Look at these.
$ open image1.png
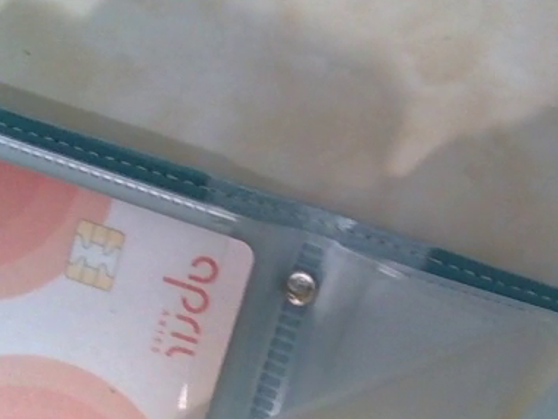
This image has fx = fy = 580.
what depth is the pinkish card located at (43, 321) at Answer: It's roughly 108 millimeters from the lens.
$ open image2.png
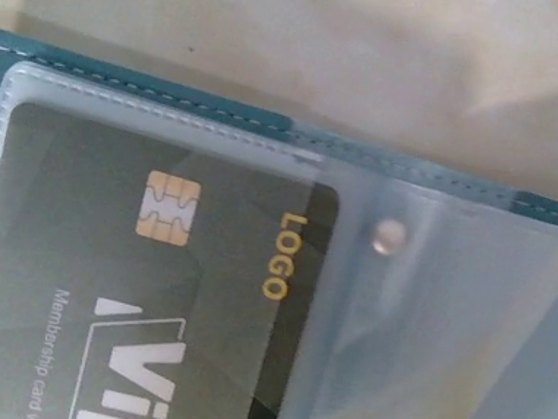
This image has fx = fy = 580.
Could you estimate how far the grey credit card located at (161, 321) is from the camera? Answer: That's 101 millimeters.
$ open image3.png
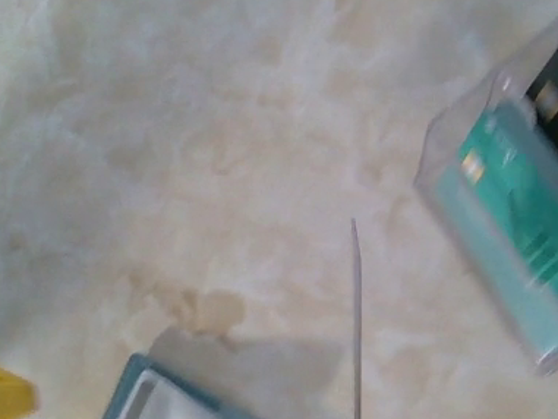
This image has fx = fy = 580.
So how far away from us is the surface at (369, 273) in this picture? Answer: 268 millimeters.
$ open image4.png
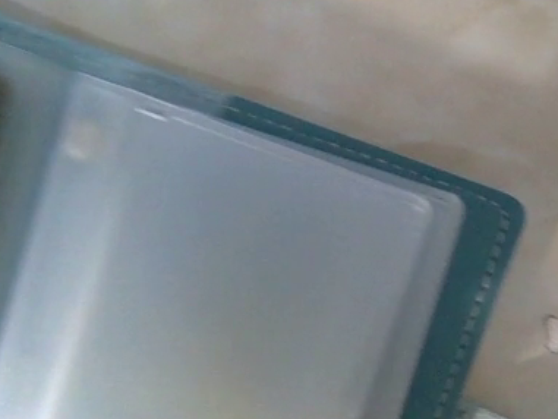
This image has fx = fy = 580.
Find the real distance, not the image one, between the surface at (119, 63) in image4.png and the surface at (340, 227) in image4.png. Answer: Roughly 48 millimeters.
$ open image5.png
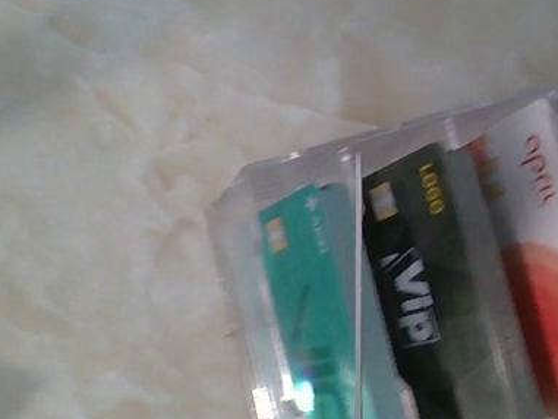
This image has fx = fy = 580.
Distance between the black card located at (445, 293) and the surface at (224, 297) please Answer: Best guess: 90 millimeters.
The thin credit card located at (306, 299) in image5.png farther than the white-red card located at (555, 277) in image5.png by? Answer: Approximately 31 millimeters.
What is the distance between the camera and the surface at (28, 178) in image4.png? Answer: Its depth is about 101 millimeters.
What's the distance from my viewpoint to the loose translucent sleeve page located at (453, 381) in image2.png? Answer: 101 millimeters.
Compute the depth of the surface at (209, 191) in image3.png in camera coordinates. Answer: Estimated at 320 millimeters.
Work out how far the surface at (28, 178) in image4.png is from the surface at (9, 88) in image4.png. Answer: 15 millimeters or so.
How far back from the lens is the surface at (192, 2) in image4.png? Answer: I'd say 106 millimeters.
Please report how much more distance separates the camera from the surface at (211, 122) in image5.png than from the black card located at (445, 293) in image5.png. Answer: 71 millimeters, approximately.
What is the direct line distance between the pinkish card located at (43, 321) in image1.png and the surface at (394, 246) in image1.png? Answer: About 65 millimeters.
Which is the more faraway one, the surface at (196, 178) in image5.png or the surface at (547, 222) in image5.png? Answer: The surface at (196, 178) in image5.png is the farther one.
